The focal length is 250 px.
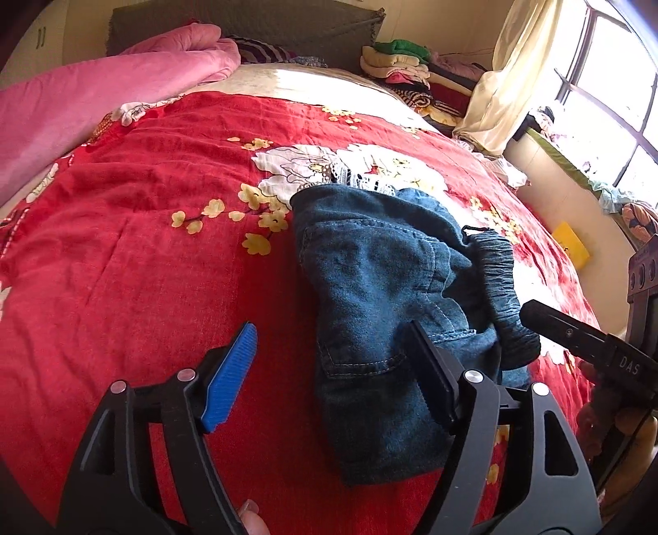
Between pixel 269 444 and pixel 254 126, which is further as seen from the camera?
pixel 254 126

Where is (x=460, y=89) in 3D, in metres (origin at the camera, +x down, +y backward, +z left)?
(-1.187, -1.265, -0.910)

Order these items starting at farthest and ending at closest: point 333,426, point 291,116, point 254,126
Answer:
point 291,116, point 254,126, point 333,426

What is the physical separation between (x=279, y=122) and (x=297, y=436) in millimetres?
415

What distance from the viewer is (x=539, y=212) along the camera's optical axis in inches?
47.25

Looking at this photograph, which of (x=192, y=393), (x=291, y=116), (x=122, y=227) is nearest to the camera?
(x=192, y=393)

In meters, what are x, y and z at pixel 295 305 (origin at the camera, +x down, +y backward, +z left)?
(0.029, -0.163, 0.022)

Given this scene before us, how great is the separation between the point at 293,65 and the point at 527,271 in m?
1.560

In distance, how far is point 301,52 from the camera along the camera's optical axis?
130.0 cm

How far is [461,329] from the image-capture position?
0.127m

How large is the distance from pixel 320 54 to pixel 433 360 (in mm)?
1982

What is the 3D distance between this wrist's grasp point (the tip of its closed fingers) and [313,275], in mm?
30

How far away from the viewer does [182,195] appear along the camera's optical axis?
199 mm

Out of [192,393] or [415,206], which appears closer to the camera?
[192,393]

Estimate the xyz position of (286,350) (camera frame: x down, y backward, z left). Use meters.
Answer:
(0.052, -0.143, 0.025)

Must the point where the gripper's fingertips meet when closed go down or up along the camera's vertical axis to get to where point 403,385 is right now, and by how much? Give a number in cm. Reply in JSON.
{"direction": "down", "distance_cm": 2.0}

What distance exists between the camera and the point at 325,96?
2.098 feet

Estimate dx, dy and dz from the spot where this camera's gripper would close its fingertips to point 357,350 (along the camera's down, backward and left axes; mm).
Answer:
(6, 18, -14)

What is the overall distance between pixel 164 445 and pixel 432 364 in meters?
0.137

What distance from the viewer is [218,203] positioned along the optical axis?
8.15 inches

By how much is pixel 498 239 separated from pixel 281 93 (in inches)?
25.98

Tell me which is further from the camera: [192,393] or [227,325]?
[227,325]

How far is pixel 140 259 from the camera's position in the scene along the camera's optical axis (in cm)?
15.4

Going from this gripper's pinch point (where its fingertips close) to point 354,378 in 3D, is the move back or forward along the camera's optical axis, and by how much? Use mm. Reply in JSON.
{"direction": "back", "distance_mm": 23}

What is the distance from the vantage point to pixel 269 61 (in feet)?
3.666

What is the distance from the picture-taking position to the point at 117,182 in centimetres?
18.1

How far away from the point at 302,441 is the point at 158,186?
0.233 m
